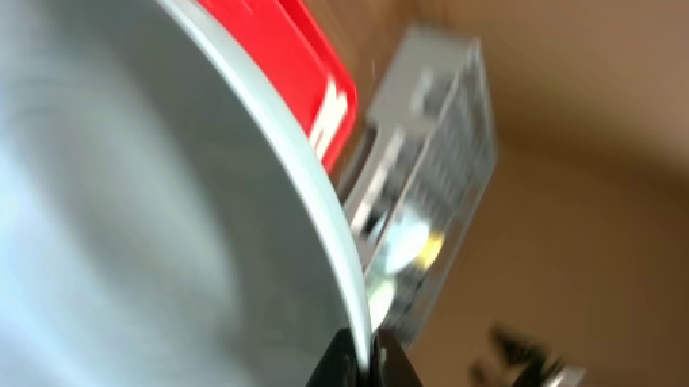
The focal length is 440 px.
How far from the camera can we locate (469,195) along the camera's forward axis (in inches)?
36.16

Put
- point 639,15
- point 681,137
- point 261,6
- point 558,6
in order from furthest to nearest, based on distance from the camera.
point 681,137
point 558,6
point 639,15
point 261,6

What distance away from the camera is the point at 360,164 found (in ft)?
2.014

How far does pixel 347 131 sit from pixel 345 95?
0.166 ft

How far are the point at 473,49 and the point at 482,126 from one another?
0.853ft

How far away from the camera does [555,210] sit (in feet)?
3.448

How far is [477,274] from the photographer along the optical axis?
108.6 centimetres

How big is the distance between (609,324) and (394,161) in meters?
0.733

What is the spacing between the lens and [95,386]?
5.63 inches

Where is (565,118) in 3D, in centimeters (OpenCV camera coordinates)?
(45.9, -15.6, 88.5)

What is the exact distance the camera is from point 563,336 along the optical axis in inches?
38.97

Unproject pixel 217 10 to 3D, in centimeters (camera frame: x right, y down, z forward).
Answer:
(-10.1, -14.6, 35.5)

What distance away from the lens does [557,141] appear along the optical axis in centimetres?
99.5

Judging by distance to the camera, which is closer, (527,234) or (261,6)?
(261,6)

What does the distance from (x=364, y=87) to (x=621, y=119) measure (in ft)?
1.783

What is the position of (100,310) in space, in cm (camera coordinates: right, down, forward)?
(-7.7, 3.7, 14.4)

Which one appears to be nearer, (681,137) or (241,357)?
(241,357)

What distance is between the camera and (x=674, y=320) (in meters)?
0.915

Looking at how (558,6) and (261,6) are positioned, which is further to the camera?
(558,6)

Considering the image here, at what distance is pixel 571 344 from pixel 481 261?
0.902 feet

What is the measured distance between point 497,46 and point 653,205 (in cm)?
56.1

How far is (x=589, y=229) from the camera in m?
1.013

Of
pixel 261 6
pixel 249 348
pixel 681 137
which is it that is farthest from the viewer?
pixel 681 137
